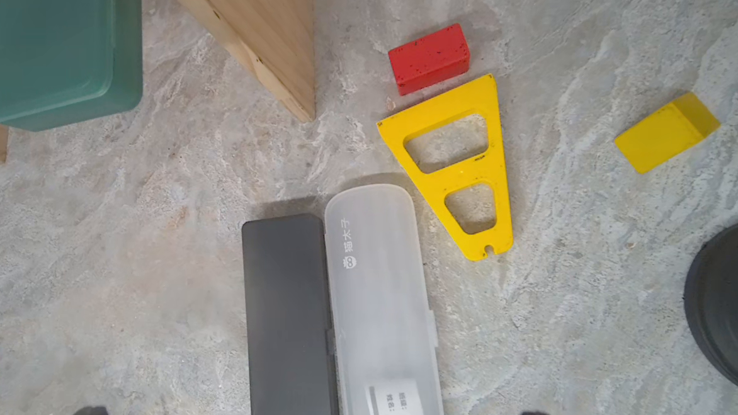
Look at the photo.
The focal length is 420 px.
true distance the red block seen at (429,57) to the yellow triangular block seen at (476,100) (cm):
4.9
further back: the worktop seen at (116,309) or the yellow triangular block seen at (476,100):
worktop
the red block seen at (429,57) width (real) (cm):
3.6
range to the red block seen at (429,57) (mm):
339
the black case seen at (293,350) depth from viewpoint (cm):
34.3
